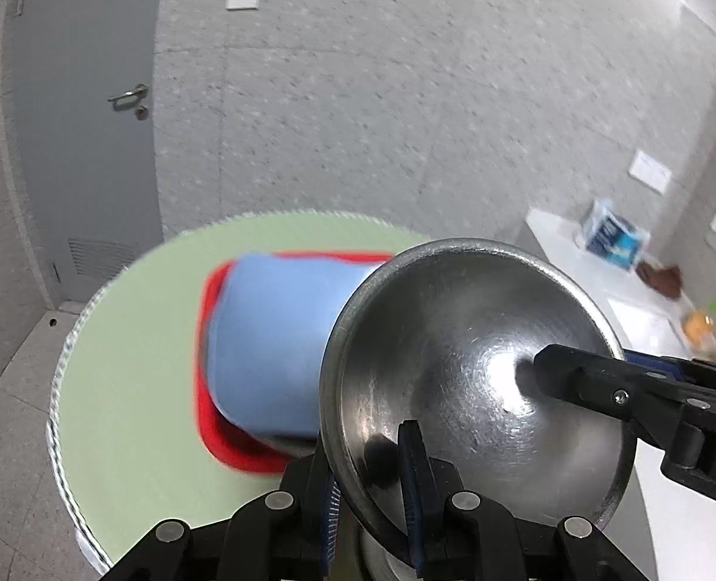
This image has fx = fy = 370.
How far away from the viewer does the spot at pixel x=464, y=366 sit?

About 157mm

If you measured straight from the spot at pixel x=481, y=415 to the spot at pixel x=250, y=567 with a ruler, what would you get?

About 122mm

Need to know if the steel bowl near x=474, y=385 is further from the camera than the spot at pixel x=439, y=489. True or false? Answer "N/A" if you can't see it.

True

